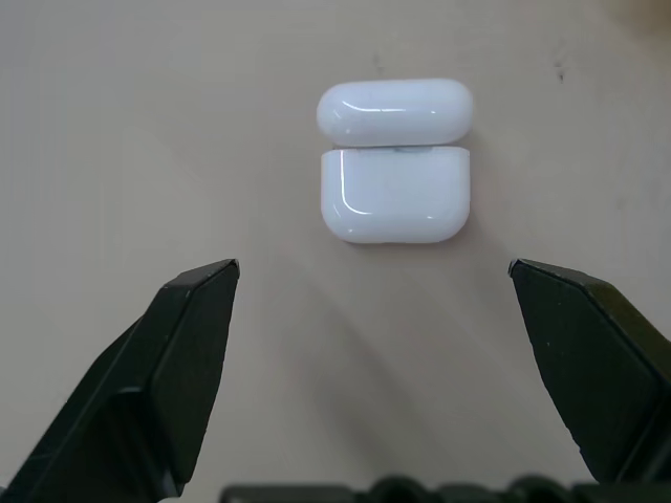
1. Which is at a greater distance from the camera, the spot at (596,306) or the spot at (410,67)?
spot at (410,67)
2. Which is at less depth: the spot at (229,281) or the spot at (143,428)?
spot at (143,428)
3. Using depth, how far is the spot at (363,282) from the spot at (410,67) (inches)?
3.2
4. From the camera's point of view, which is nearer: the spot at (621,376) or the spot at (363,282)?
spot at (621,376)
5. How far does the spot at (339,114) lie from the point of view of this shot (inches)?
5.0
